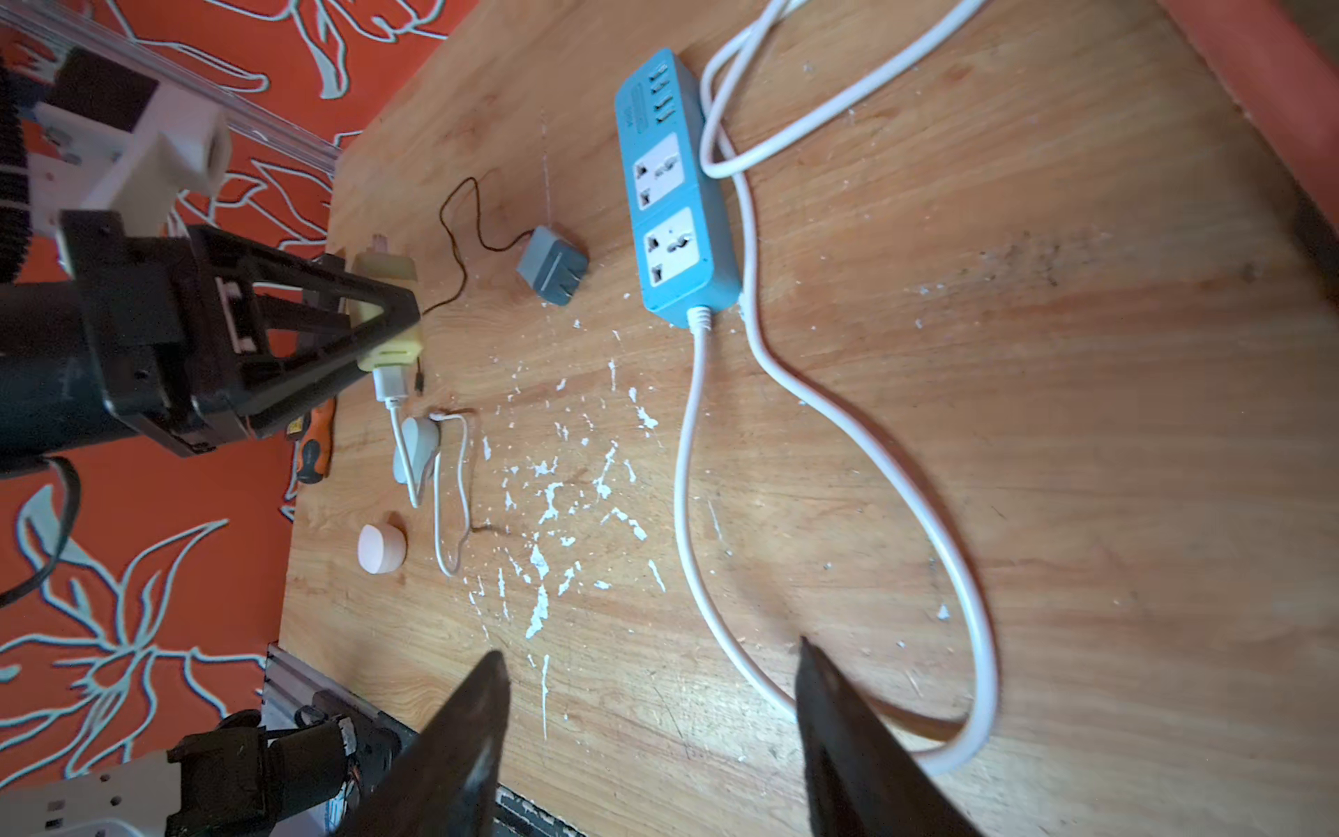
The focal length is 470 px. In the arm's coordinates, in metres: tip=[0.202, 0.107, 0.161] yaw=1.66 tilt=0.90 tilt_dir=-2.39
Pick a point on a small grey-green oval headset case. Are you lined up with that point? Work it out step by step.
Small grey-green oval headset case: at (416, 444)
Spot straight below the gripper: (862, 587)
Error right in the image: about -0.381 m
Error up in the image: about 0.087 m
Image right, in the arm's axes = (cos(yaw), sin(yaw)) = (cos(1.66), sin(1.66)) = (-0.089, 0.996)
Image up, in the arm's axes = (-sin(yaw), cos(yaw)) = (-0.996, -0.089)
Move = error right * image right + error up * image up = -0.381 * (-0.089, 0.996) + 0.087 * (-0.996, -0.089) = (-0.053, -0.387) m
Goal = tip + move = (0.202, 0.107) + (-0.053, -0.387) = (0.149, -0.280) m
Distance to move = sqrt((-0.053)^2 + (-0.387)^2) = 0.391 m
Lined up (within 0.02 m)? 0.391 >= 0.02, so no
